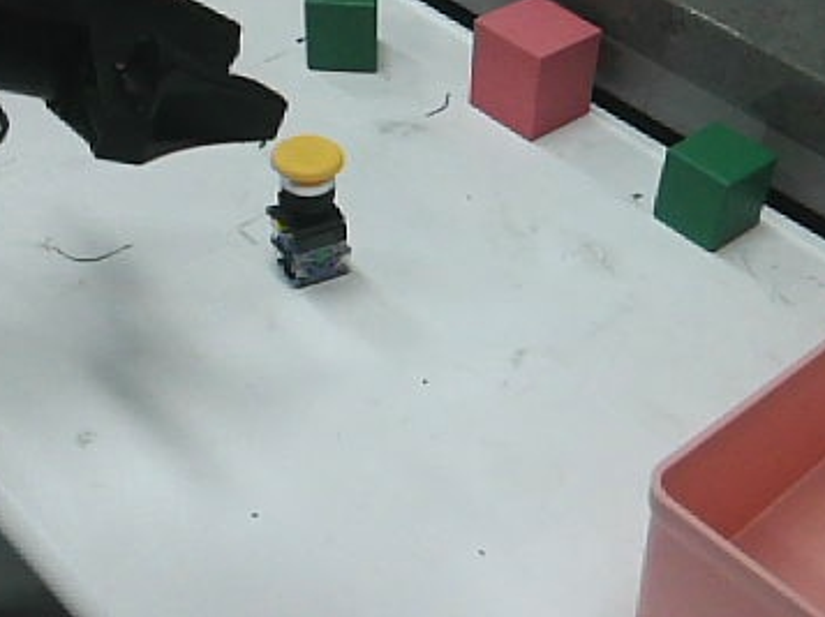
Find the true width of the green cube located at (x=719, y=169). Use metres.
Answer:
Around 0.065 metres across.
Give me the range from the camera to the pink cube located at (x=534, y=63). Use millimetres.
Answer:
That's 711 millimetres.
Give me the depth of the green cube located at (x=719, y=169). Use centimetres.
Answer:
Estimated at 66.0 centimetres.
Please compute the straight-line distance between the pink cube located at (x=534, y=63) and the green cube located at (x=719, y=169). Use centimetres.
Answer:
14.0 centimetres
